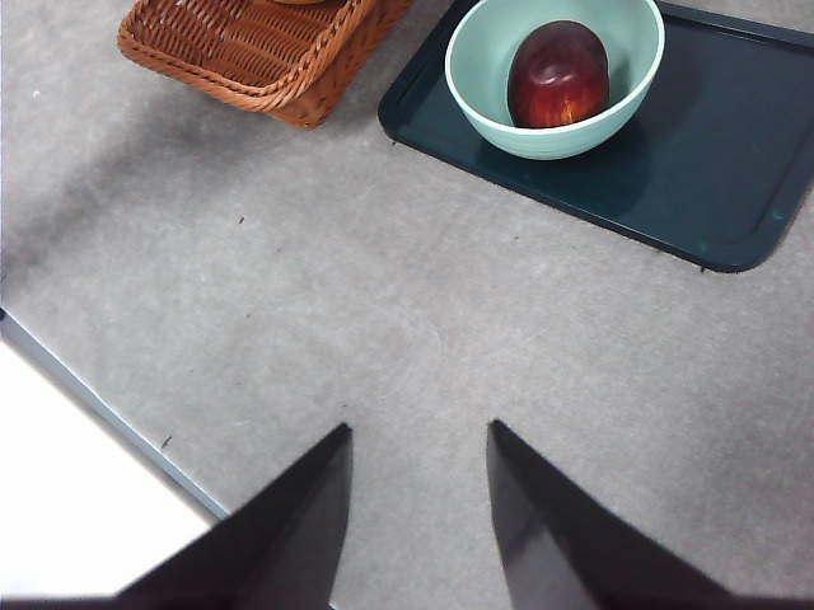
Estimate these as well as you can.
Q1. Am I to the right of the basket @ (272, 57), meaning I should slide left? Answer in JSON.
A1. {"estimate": true}

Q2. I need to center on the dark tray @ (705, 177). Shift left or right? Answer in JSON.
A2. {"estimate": "right"}

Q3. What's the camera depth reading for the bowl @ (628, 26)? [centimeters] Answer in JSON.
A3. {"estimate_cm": 33.8}

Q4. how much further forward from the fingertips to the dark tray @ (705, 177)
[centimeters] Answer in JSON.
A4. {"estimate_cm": 22.7}

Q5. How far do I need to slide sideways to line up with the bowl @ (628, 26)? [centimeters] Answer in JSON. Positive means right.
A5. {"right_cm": 12.4}

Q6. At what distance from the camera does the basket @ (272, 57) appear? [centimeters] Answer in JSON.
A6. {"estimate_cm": 45.9}

